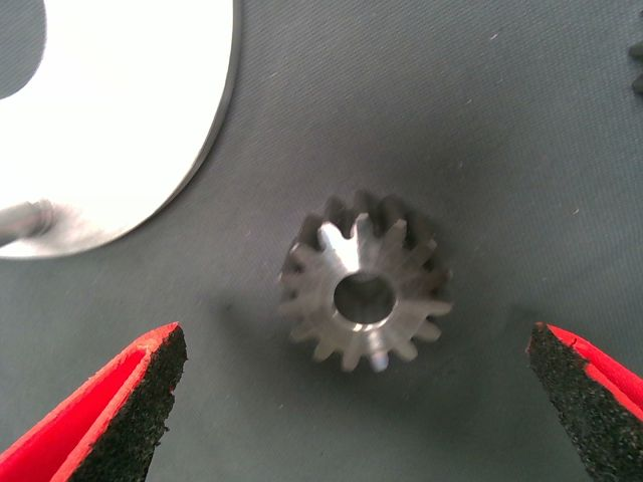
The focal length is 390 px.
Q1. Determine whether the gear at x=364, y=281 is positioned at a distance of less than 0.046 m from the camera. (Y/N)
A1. N

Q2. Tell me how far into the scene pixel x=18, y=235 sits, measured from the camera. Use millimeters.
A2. roughly 101 mm

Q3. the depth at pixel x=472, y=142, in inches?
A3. roughly 4.0 in

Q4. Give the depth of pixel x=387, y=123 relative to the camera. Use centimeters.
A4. roughly 10.0 cm

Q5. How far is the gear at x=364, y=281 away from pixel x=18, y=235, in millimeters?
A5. roughly 93 mm

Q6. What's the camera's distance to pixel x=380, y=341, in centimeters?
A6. roughly 10.1 cm

